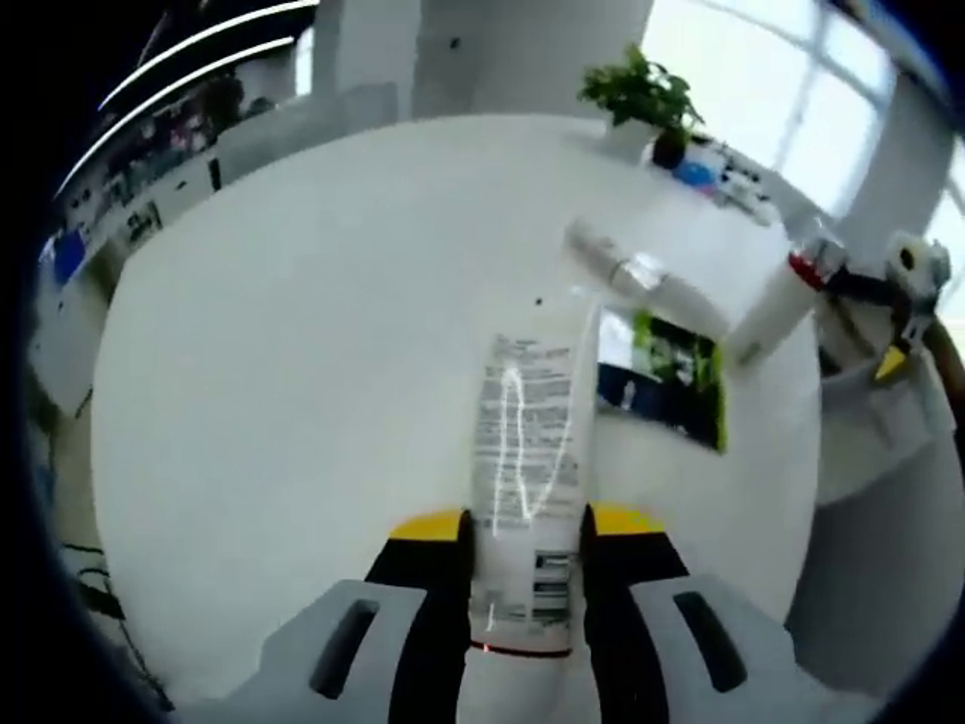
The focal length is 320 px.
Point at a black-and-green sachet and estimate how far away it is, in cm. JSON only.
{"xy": [662, 374], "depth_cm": 23.4}
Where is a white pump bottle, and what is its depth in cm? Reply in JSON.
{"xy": [775, 309], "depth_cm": 18.9}
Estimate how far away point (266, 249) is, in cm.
28.0
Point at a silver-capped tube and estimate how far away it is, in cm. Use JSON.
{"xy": [611, 264], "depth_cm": 29.0}
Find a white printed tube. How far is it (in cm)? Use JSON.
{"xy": [522, 484], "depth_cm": 11.0}
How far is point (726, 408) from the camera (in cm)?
23.0
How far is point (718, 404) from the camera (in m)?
0.23
